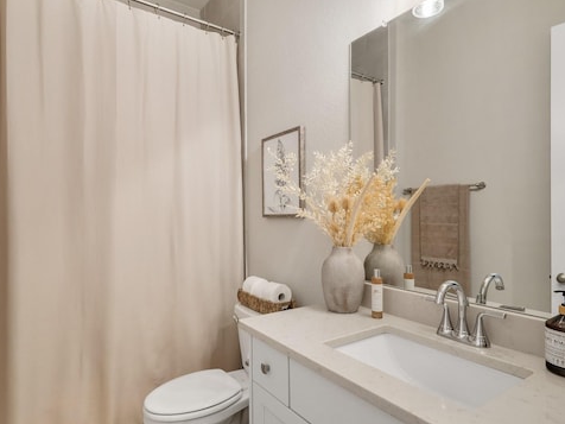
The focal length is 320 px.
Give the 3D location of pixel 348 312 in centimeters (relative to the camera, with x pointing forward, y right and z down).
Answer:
(123, 25, 38)

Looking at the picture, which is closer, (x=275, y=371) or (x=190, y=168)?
(x=275, y=371)

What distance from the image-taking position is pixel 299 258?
161 cm

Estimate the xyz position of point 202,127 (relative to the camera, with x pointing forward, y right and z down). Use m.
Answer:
(1.92, -0.48, -0.50)

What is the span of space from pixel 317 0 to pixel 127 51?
3.30 feet

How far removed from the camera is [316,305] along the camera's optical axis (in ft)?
4.46

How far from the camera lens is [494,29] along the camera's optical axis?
993 millimetres

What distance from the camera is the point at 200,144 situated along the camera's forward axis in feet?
6.25

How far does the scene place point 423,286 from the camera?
114 cm

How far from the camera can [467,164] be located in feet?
3.42

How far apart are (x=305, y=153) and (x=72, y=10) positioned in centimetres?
136

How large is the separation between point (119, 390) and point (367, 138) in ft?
5.65

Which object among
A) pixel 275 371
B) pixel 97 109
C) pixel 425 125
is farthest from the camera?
pixel 97 109

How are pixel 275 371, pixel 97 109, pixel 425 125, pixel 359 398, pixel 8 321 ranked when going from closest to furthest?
pixel 359 398 → pixel 275 371 → pixel 425 125 → pixel 8 321 → pixel 97 109

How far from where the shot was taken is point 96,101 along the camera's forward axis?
163cm

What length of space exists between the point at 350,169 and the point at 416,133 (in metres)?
0.26

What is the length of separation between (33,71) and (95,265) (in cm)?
95

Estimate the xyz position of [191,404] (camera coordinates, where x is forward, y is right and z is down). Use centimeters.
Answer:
(126, -37, 78)

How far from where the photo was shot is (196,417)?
122cm

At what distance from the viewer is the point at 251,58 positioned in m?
2.01

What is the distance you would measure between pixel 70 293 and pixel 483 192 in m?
1.78

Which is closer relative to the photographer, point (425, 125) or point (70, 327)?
point (425, 125)

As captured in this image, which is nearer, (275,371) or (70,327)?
(275,371)
